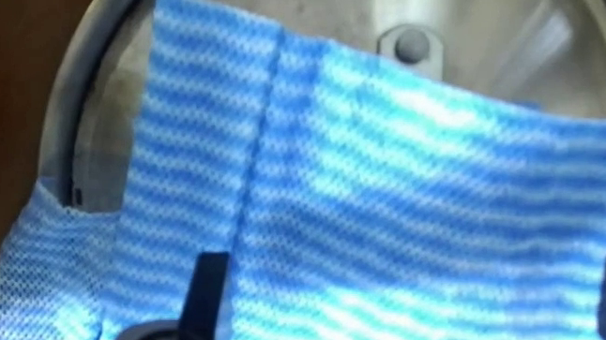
Estimate the real-world distance between the stripy blue towel located at [424, 228] and the spot at [89, 64]. Answer in cm. Round it. Just the number.
10
From the camera's point of view, is the stripy blue towel located at [424, 228] more than 10 centimeters away?
Yes
What depth does the camera see the spot at [273, 339] at in cm? Round it. Just the number.
18
